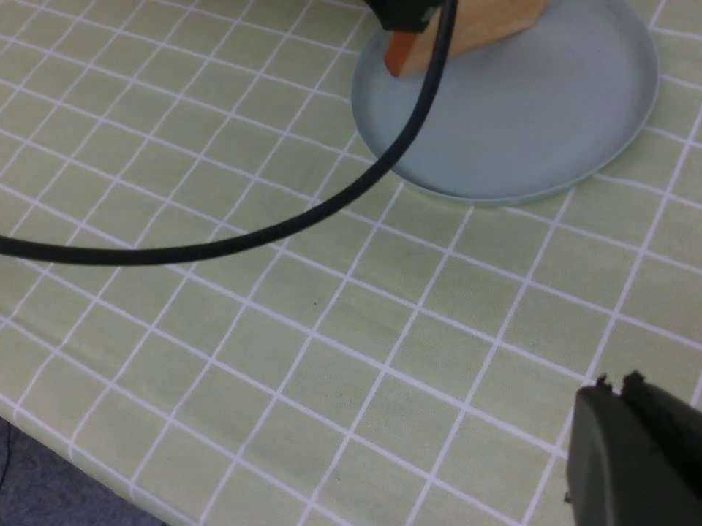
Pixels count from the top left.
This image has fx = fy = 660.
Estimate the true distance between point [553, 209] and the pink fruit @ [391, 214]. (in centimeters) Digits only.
Not visible
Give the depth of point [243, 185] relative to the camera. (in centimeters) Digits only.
44.2
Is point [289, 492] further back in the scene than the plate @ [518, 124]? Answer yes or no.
No
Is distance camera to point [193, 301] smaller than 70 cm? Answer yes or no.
Yes
